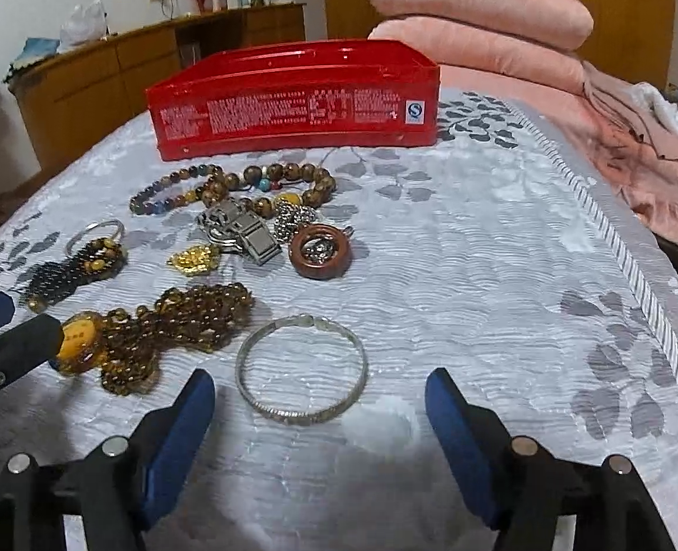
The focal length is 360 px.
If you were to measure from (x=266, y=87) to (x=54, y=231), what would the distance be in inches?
7.90

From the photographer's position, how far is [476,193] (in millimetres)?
223

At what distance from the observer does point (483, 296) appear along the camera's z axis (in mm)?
155

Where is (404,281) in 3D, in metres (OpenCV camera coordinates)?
(0.030, 0.003, 0.164)

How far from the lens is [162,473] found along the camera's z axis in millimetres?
65

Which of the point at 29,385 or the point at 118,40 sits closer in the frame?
the point at 29,385

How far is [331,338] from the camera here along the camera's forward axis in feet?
0.465

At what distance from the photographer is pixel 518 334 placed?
137 mm

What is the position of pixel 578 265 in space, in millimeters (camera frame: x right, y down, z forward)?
(133, -6, 168)

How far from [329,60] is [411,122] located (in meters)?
0.234

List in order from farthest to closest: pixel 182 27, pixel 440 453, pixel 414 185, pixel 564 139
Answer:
pixel 182 27
pixel 564 139
pixel 414 185
pixel 440 453

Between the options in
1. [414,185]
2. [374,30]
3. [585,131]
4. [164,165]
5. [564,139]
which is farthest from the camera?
[374,30]

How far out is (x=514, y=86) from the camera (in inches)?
28.72

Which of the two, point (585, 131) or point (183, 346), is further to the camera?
point (585, 131)

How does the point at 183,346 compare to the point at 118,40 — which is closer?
the point at 183,346

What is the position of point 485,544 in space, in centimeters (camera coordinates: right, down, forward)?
(4.4, 7.7, 7.7)

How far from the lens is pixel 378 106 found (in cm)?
25.7

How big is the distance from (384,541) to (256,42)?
2.582 meters

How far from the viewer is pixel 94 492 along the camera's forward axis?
50 mm

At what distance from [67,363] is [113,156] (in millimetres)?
281

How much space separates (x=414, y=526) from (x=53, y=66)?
1.727 meters

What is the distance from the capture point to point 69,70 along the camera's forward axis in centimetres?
101.2

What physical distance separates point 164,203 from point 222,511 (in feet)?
0.637
